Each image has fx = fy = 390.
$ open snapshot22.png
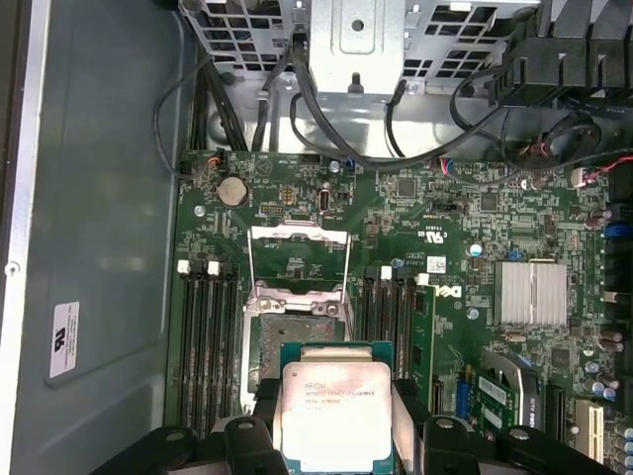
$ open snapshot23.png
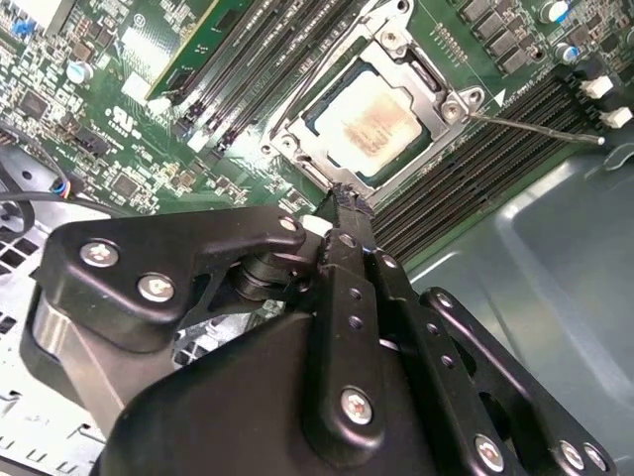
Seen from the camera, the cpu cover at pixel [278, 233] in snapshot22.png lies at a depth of 9.2 in.
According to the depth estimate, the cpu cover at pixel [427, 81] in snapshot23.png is 7.3 in from the camera.
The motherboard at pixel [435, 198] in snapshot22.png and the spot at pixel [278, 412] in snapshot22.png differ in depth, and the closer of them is the spot at pixel [278, 412] in snapshot22.png.
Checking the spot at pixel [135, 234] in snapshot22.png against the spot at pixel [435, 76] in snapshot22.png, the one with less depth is the spot at pixel [135, 234] in snapshot22.png.
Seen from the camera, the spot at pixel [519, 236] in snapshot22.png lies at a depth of 10.8 in.
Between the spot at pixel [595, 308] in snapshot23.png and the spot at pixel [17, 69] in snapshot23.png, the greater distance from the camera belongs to the spot at pixel [17, 69] in snapshot23.png.
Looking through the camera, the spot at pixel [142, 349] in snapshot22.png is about 9.5 in away.
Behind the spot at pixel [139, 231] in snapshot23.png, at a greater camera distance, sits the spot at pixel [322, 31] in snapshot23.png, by 3.9 in.
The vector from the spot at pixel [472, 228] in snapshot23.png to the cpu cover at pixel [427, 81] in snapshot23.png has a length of 3.7 in.
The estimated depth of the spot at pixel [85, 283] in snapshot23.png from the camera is 2.5 in.
